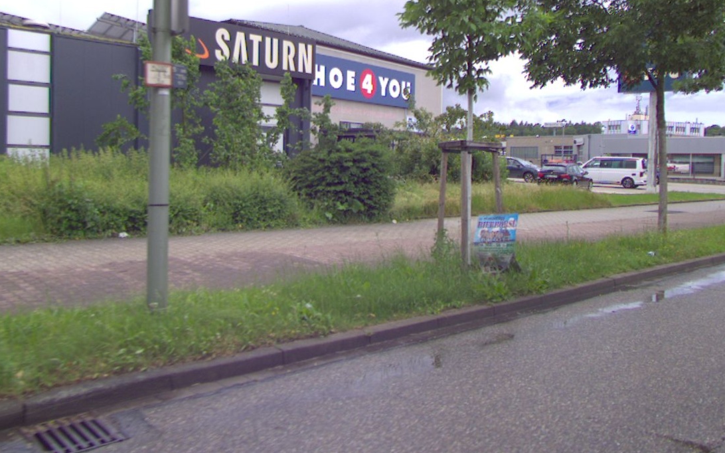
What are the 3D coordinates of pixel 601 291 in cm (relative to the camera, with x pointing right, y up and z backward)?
(313, -81, -916)

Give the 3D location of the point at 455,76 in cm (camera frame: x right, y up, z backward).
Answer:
(118, 186, -850)

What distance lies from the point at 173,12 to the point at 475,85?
421 centimetres

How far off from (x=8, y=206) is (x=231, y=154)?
8.61 meters

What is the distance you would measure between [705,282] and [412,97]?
61.4ft

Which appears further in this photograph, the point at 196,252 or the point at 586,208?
the point at 586,208

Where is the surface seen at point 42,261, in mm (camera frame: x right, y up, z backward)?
(-4194, -449, -8333)

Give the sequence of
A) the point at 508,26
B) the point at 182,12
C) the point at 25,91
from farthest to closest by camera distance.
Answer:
the point at 25,91
the point at 508,26
the point at 182,12

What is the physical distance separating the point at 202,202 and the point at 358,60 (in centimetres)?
4445

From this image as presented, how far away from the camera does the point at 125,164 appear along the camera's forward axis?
13.4 meters

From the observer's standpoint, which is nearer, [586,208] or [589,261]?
[589,261]

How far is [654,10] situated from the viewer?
11.3 m

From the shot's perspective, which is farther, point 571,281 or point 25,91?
point 25,91

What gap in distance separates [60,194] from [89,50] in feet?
41.3

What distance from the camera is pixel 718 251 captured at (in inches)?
512

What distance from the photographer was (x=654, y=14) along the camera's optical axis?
1133 centimetres

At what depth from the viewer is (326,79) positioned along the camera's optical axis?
52903mm

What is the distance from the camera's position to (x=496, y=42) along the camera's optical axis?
772 centimetres

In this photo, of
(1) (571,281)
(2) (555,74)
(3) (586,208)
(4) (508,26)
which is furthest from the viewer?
(3) (586,208)

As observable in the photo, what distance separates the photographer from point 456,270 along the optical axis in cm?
777

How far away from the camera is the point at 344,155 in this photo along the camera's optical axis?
610 inches

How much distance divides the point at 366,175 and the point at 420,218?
175 cm

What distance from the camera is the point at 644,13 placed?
11.4 meters
